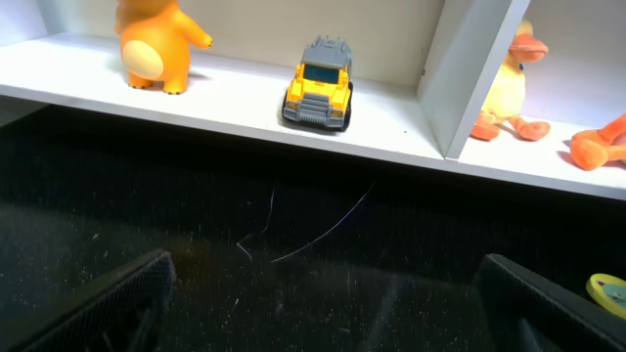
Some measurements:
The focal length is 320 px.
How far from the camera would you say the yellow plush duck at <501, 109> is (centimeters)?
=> about 33.3 centimeters
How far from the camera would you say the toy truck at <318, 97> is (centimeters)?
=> about 27.8 centimeters
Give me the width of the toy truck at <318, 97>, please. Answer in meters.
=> about 0.055 meters
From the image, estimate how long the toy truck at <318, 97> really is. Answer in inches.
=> about 3.3 inches
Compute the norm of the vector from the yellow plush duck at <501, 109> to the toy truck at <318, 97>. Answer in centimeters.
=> about 20.3 centimeters
